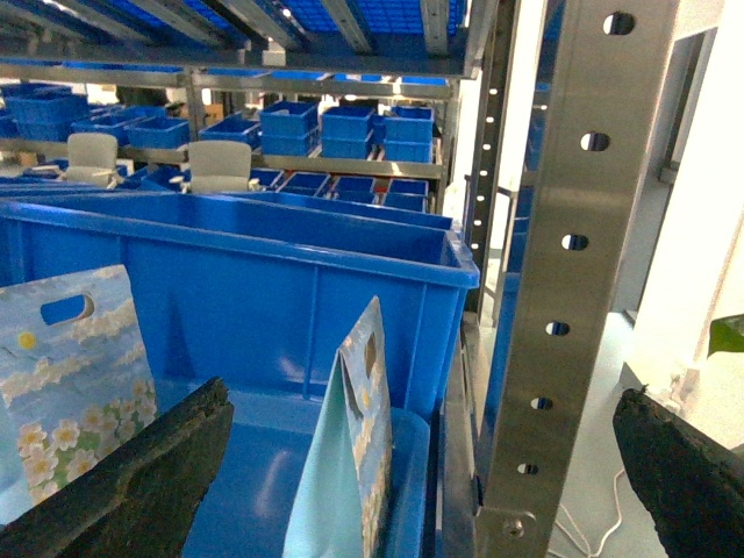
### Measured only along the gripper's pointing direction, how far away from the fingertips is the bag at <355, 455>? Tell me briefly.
Looks like 3.4 in.

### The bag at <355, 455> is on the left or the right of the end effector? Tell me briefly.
left

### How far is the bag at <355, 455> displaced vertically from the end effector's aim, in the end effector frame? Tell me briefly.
Go 4.8 in down.

